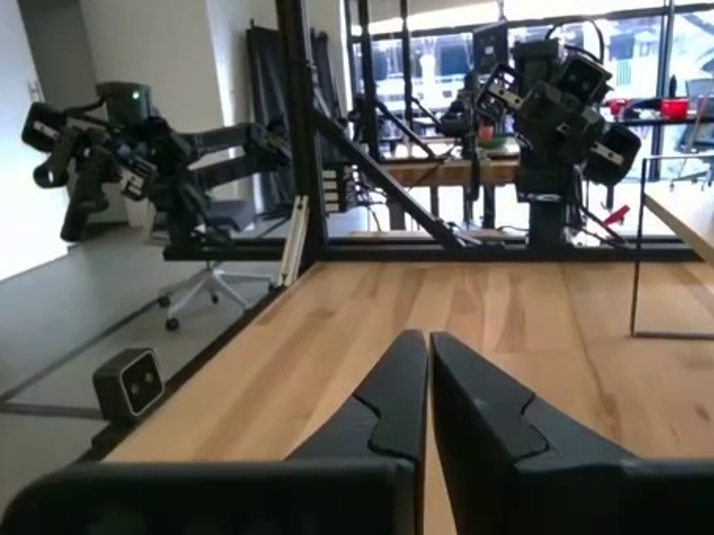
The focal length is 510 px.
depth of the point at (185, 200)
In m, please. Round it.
The depth is 0.86 metres.

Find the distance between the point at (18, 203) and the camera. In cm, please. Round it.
341 centimetres or so.

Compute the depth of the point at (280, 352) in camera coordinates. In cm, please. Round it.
I'd estimate 54 centimetres.

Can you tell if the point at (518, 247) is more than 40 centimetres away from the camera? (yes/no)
yes

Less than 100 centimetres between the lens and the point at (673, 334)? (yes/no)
yes

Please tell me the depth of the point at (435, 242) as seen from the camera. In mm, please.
I'd say 809 millimetres.

